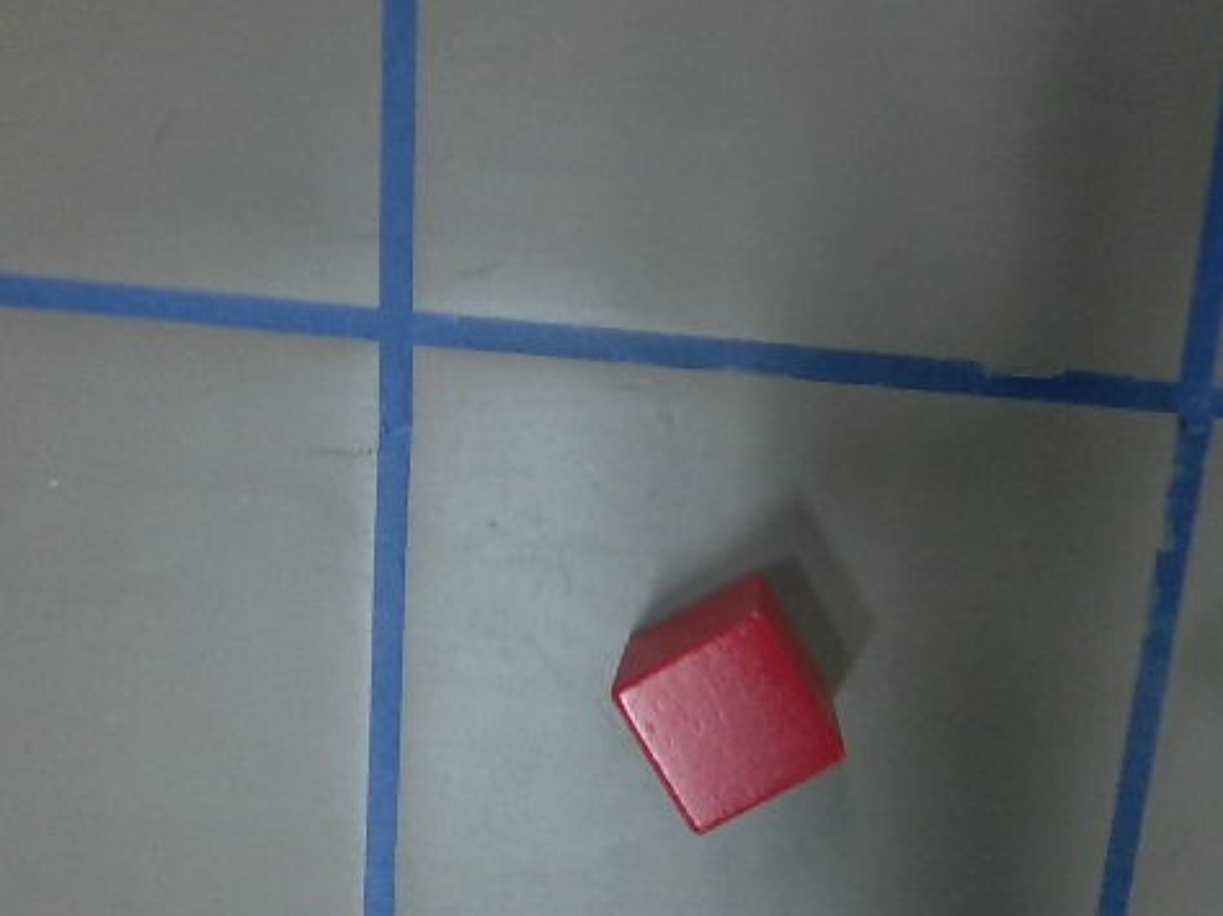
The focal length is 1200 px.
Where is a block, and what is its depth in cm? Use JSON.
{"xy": [721, 695], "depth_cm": 32.2}
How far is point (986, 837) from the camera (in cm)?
36.0
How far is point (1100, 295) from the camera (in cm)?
32.4
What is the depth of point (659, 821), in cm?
36.1
